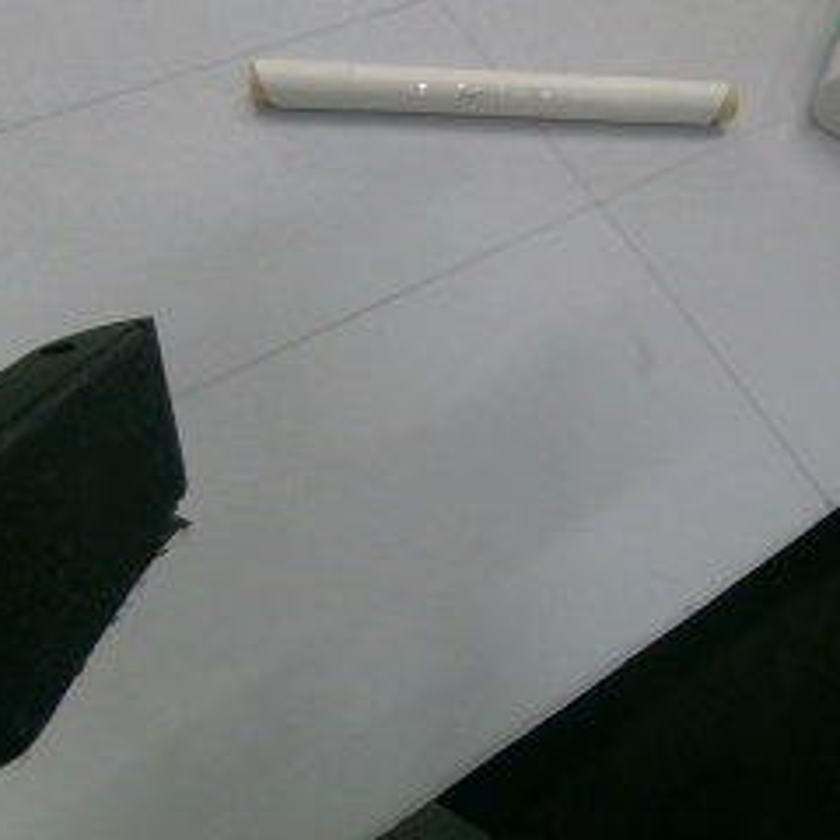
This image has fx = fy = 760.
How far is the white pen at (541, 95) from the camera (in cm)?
22.7
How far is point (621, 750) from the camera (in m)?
0.23
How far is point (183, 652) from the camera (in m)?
0.16
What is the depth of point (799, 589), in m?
0.25
